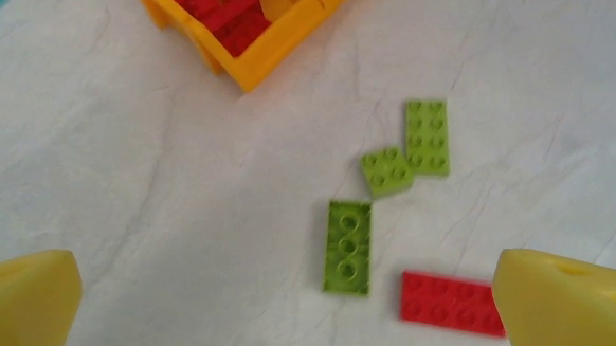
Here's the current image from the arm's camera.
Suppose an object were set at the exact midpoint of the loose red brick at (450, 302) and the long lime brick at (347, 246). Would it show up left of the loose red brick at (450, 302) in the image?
Yes
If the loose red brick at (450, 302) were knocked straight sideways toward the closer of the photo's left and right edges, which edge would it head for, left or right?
Right
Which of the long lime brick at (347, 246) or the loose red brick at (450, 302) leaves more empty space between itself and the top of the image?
The loose red brick
